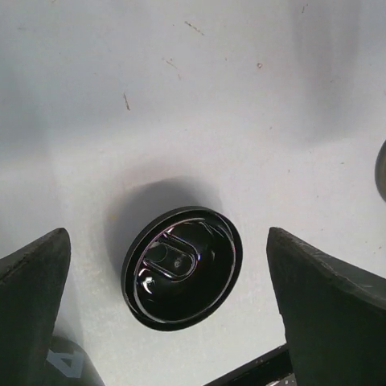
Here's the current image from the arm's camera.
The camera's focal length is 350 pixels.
Operator: How much do the fingers need to go left or right to get in line with the loose black lid at x=182, y=267? Measure in inches.
Robot: Right by 0.4 inches
